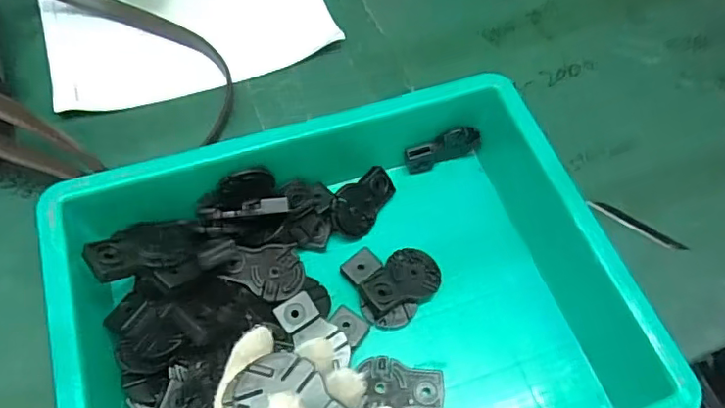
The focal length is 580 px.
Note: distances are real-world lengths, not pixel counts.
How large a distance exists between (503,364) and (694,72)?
1.146 feet

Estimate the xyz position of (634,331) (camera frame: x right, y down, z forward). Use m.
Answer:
(0.167, 0.078, 0.355)

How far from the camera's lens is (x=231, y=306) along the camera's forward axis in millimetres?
378

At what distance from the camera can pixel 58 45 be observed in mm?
534

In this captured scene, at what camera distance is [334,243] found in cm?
45.0

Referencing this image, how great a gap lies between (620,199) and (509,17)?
21.4 centimetres

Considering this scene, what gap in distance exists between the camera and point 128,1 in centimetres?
55.3

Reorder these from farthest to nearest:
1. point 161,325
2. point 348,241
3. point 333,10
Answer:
point 333,10
point 348,241
point 161,325

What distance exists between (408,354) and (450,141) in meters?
0.168

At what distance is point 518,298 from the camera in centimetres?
43.8

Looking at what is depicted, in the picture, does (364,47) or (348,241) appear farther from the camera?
(364,47)

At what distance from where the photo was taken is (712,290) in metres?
0.441

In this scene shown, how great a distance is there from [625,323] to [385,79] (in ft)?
0.974

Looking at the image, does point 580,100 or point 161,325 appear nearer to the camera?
point 161,325

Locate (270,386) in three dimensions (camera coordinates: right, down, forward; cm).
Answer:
(-4.4, 8.8, 27.9)

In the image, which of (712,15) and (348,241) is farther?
(712,15)

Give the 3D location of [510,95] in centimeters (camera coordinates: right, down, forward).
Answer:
(11.0, -8.0, 42.9)

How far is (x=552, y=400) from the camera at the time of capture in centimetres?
39.9

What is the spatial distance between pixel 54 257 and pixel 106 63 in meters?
0.244

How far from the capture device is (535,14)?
581 millimetres

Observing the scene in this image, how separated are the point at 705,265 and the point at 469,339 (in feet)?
0.641

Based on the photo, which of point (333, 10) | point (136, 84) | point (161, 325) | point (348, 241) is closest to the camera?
point (161, 325)

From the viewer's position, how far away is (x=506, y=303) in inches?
17.23
